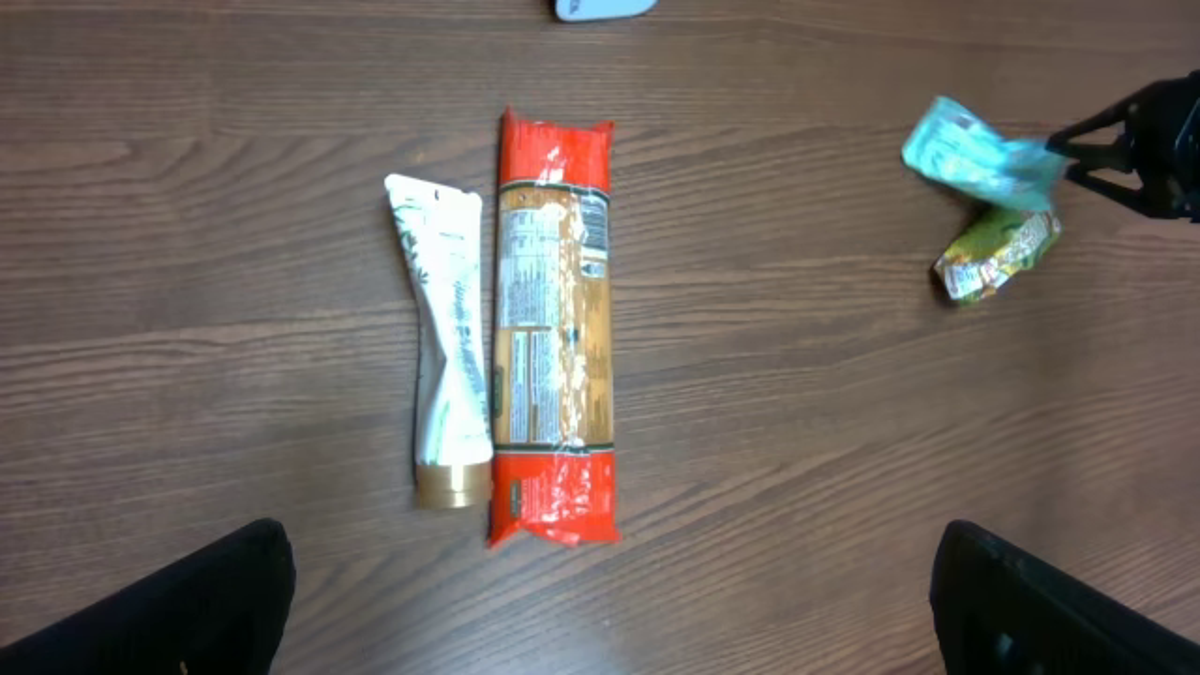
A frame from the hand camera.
If the arm picks up objects in order from the left of the image to the right, which does it grab first, the tube at pixel (435, 209) or the small green snack at pixel (1002, 244)? Answer: The tube.
Going to the small green snack at pixel (1002, 244) after the tube at pixel (435, 209), would the gripper head right or left? Answer: Right.
